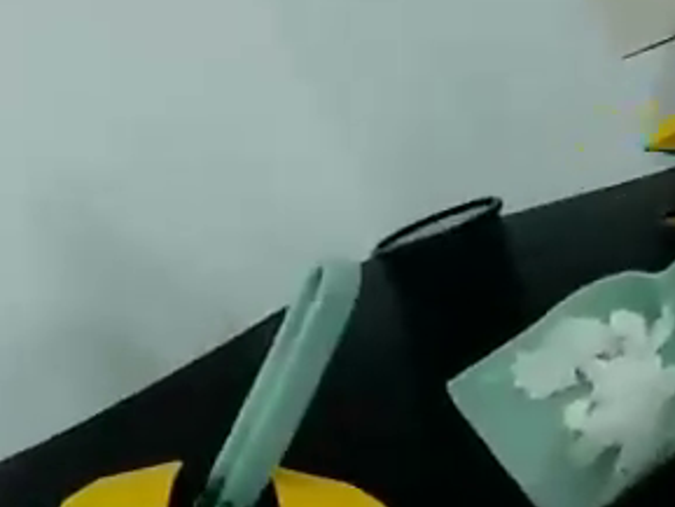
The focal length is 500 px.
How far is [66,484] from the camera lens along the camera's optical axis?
0.34m

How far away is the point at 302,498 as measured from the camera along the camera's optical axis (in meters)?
0.10

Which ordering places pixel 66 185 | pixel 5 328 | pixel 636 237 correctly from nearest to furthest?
1. pixel 636 237
2. pixel 5 328
3. pixel 66 185

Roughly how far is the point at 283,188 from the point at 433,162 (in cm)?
25.7

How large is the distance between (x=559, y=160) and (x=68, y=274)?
696 mm

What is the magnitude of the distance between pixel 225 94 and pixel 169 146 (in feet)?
0.47

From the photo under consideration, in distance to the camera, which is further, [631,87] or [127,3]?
[127,3]

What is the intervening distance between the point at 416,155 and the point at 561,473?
0.71 m

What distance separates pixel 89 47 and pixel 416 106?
0.52 metres

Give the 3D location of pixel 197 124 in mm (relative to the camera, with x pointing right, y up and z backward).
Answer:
(-207, 195, -708)

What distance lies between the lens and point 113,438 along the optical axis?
43.0cm

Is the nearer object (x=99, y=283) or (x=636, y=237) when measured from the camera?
(x=636, y=237)

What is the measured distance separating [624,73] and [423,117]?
34.8 centimetres

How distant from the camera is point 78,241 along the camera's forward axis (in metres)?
0.56

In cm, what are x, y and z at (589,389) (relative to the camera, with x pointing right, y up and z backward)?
(12.5, -6.4, -21.2)

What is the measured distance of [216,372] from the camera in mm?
547

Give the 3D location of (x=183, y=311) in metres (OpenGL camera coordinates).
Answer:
(-0.209, -0.081, -0.650)

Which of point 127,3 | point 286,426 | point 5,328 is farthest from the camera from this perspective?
point 127,3

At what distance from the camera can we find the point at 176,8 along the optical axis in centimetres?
71.0

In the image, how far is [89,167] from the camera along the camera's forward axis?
0.58 meters

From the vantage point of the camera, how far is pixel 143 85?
0.65 metres

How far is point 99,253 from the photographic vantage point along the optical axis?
57.7 centimetres

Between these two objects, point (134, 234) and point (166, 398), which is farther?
point (134, 234)
